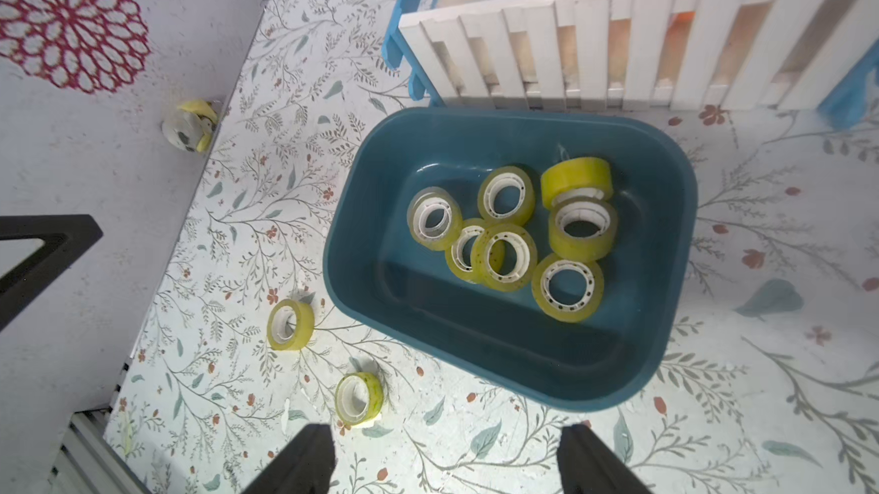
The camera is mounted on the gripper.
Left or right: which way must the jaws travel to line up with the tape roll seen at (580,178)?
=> right
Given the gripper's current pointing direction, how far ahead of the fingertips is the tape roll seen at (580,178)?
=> 15.9 cm
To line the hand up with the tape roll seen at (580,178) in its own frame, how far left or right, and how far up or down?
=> 8.9 cm right and 3.1 cm up
